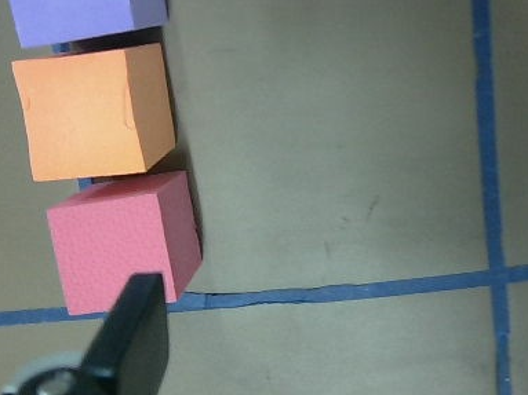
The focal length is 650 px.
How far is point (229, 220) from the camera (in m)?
0.39
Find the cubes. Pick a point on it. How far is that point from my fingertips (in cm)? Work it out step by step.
Where the fingertips would meet: pixel (359, 284), depth ≈ 15.9 cm
Cubes: pixel (93, 110), depth ≈ 32.0 cm
Forward = object depth - fingertip depth = 32.0 - 15.9 = 16.1 cm
Right of the fingertips ≈ -12.1 cm
Down from the fingertips ≈ -4.7 cm
Straight-line distance = √(forward² + right² + down²) = √(16.1² + (-12.1)² + (-4.7)²) = 20.7 cm
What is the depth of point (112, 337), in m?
0.11
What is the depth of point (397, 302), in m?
0.39
